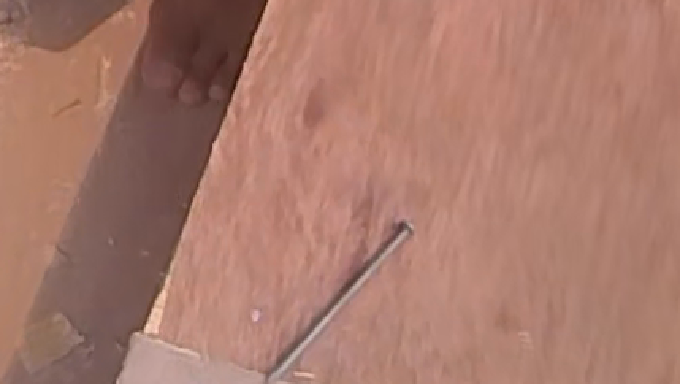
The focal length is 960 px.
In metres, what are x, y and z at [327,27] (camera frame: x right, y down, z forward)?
(-0.005, -0.063, 0.371)

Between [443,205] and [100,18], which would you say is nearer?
[443,205]

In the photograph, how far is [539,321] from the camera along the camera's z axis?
1.126 ft

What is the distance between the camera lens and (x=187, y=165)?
54.8cm

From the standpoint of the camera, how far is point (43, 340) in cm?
51.9

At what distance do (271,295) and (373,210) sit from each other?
0.048m

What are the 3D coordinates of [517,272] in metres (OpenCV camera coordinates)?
(0.064, 0.029, 0.349)

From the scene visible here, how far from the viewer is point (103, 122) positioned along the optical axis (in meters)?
0.557

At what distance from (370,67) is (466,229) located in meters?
0.072

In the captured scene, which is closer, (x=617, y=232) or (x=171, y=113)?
(x=617, y=232)

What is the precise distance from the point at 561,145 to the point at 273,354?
0.132 m

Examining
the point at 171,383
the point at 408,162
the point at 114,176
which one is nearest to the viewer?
the point at 171,383

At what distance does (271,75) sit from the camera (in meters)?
0.361

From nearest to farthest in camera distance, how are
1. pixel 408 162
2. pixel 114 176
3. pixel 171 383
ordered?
1. pixel 171 383
2. pixel 408 162
3. pixel 114 176

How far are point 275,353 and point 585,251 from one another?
118mm

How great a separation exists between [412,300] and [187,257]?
0.082 m

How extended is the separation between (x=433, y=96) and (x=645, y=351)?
0.119 metres

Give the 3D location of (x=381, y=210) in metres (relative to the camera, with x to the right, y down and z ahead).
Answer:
(0.015, 0.007, 0.350)

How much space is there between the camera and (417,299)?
0.343 m

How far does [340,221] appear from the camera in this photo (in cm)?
34.9

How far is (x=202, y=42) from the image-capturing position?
21.87 inches

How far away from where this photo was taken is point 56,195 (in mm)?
545
